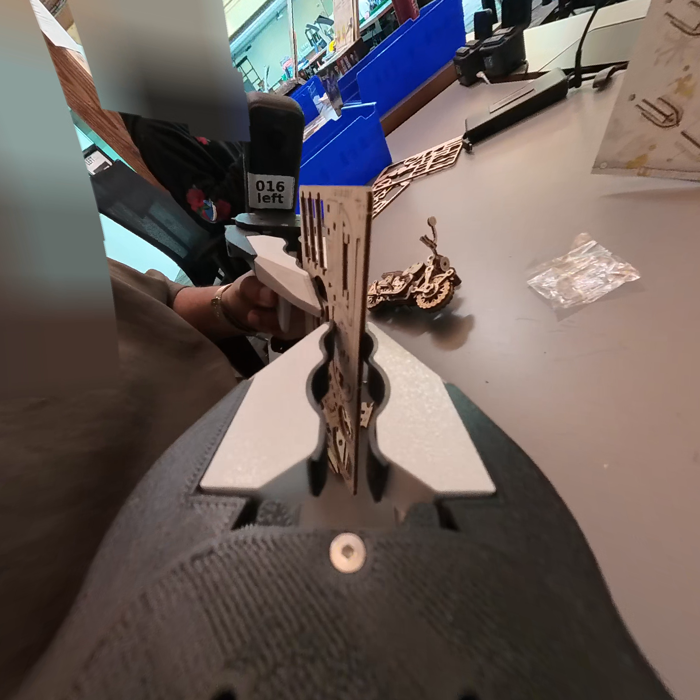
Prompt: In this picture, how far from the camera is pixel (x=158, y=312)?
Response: The depth is 320 mm.

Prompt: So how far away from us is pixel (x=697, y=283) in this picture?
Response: About 189 mm from the camera.

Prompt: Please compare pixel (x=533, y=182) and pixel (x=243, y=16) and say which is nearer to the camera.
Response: It's pixel (x=533, y=182).

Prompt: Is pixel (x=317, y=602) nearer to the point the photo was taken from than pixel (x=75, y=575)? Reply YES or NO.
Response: YES

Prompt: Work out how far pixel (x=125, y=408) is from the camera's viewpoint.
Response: 238 mm or so.

